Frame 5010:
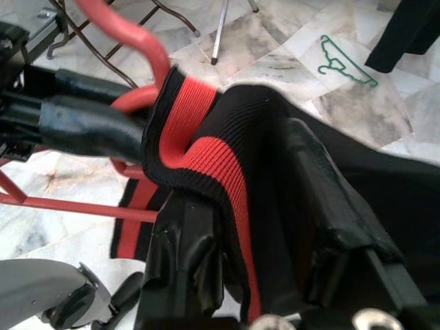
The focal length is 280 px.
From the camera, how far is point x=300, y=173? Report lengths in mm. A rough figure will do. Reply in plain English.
About 66 millimetres.

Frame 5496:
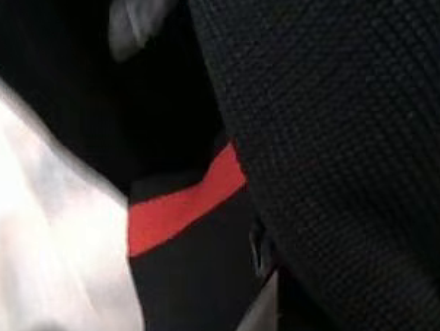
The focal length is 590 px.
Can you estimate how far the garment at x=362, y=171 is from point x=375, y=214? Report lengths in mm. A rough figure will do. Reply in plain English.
That's roughly 5 millimetres.

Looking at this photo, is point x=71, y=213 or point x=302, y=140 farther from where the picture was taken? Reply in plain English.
It's point x=71, y=213.

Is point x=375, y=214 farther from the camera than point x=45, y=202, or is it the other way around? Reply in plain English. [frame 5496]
Point x=45, y=202 is further away.

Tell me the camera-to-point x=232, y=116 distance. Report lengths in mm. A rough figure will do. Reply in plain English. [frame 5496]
63 millimetres from the camera.

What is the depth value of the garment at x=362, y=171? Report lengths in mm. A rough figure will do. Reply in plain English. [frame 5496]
Its depth is about 56 millimetres.

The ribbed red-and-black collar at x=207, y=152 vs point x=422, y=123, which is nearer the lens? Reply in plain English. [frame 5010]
It's the ribbed red-and-black collar at x=207, y=152.

